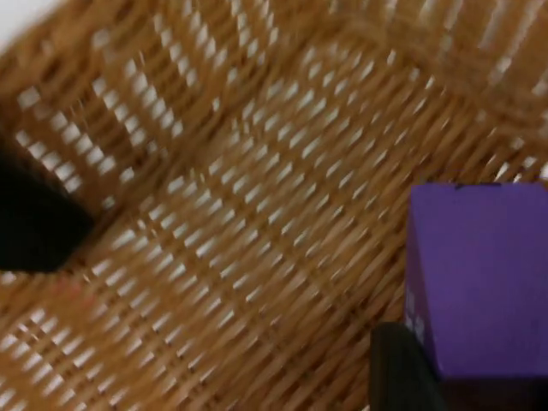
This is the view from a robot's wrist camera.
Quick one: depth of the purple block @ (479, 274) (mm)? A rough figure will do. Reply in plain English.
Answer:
110 millimeters, roughly.
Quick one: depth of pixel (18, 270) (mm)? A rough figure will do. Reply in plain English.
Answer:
160 millimeters, roughly.
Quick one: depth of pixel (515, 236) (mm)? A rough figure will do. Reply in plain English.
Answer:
114 millimeters, roughly.
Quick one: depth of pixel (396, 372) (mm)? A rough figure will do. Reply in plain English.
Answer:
90 millimeters, roughly.
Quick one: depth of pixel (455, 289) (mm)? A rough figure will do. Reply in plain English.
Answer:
108 millimeters, roughly.
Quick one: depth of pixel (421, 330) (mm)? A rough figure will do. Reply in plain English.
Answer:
111 millimeters, roughly.
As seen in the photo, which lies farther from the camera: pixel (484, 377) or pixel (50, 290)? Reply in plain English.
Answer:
Pixel (50, 290) lies farther out.
